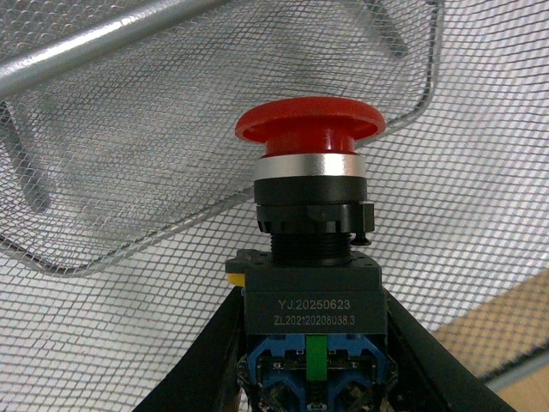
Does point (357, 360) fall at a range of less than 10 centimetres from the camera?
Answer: yep
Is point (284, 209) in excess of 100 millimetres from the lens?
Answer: nope
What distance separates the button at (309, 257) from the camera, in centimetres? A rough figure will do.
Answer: 8 centimetres
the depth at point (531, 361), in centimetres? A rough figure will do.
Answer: 11 centimetres
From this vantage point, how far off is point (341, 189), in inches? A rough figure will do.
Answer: 3 inches
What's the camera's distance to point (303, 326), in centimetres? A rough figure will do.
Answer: 8 centimetres
